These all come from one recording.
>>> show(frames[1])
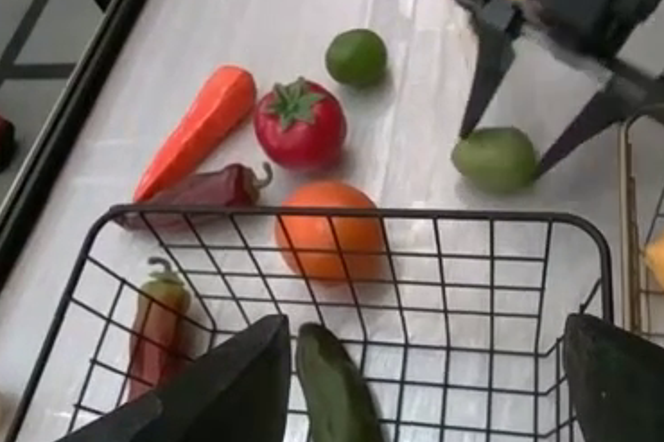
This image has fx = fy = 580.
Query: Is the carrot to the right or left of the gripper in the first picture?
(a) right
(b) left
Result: b
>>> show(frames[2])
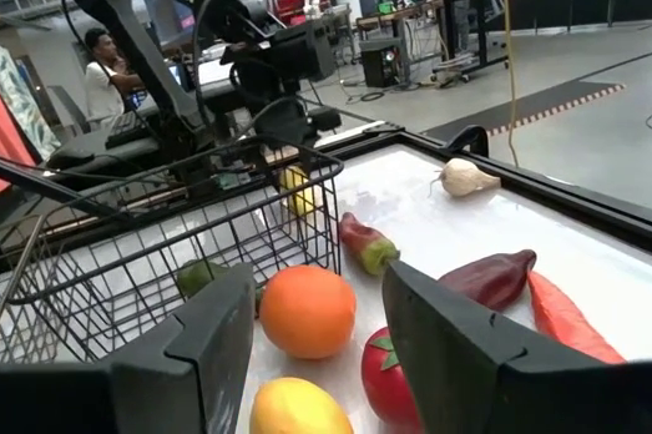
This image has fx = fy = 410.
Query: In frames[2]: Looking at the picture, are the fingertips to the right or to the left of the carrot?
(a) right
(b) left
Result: b
